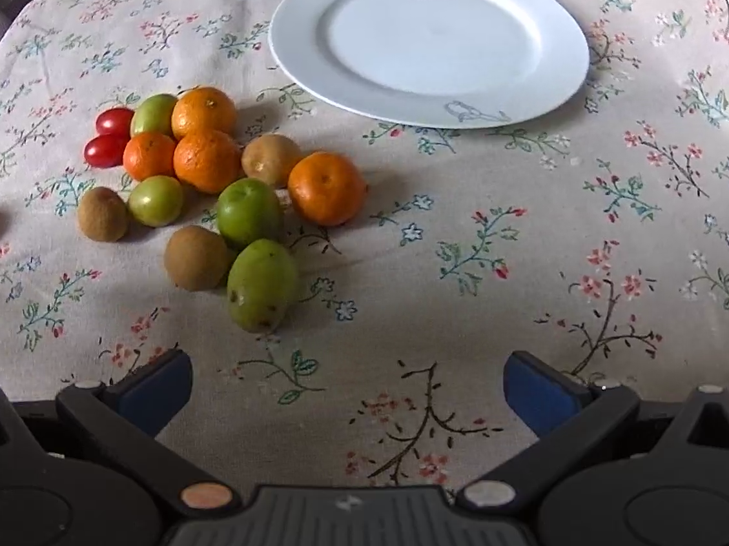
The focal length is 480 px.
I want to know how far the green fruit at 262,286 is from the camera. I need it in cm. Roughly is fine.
Close to 18 centimeters.
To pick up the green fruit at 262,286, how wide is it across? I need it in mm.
Close to 28 millimeters.
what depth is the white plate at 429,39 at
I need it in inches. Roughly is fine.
Approximately 11 inches.
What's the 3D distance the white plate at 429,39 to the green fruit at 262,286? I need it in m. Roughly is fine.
That's roughly 0.20 meters.
